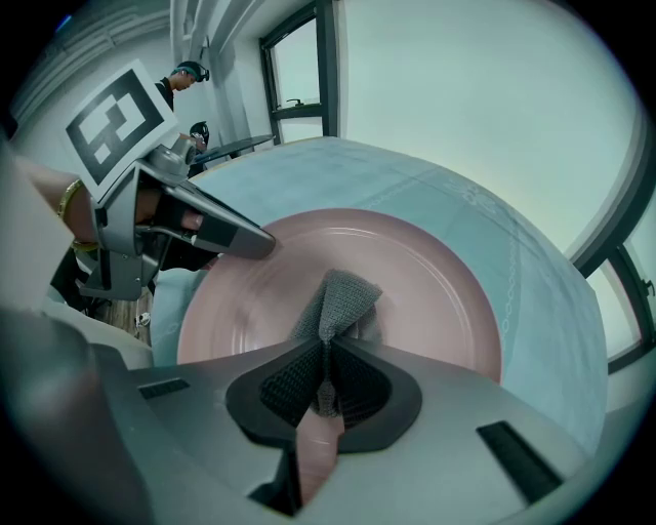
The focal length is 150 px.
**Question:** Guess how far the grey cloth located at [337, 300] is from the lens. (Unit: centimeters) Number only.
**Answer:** 11.0

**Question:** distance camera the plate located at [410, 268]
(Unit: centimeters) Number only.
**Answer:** 15.2

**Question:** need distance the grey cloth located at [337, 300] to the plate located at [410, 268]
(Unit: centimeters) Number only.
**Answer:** 9.3

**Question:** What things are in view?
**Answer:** A pink plate, a grey cloth, a table with a light blue cover, grippers, a black-and-white marker, windows and a person in the background.

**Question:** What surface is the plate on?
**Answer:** The plate is on a table with a light blue covering.

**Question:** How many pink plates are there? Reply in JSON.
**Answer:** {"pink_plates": 1}

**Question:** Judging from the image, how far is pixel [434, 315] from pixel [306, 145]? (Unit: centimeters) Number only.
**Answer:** 70.5

